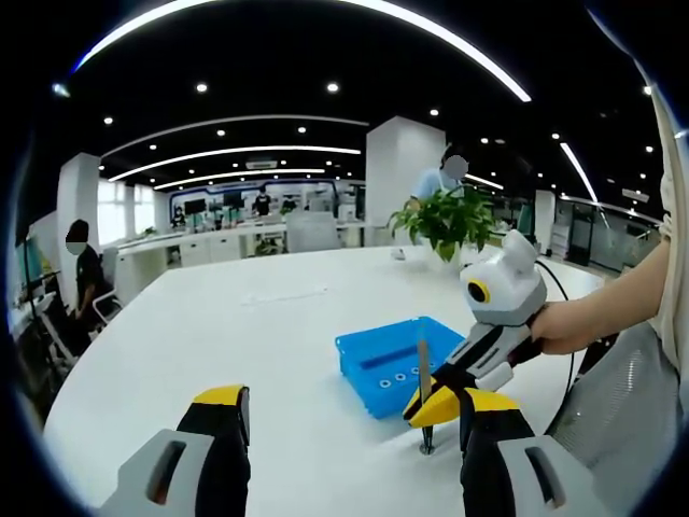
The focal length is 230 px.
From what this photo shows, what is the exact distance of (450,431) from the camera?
200 millimetres

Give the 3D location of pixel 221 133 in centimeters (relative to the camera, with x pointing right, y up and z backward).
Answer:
(-236.7, 255.8, -280.9)

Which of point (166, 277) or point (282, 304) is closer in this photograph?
point (282, 304)

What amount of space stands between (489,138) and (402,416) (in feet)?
14.597

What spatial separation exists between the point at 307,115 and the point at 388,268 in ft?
11.364

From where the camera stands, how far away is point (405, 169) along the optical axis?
9.701 feet

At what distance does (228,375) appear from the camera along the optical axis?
280mm

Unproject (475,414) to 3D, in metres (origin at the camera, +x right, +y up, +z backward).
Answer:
(0.048, -0.054, -0.072)

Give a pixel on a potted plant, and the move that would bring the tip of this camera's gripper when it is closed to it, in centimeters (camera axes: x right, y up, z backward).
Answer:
(446, 220), offset (27.5, 24.6, -54.4)

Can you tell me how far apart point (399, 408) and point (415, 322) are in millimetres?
151

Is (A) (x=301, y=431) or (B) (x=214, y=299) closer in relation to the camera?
(A) (x=301, y=431)

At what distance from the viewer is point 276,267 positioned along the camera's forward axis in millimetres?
872

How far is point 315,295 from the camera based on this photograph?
596mm

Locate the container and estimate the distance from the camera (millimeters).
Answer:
(401, 361), 330 millimeters

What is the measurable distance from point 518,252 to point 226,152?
5155mm

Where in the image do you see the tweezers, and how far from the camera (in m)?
(424,395), 0.177 m

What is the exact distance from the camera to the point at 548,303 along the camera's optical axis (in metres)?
0.163

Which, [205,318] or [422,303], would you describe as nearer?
[205,318]

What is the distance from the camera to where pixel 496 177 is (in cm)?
412.0

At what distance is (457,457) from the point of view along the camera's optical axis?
16.5 centimetres
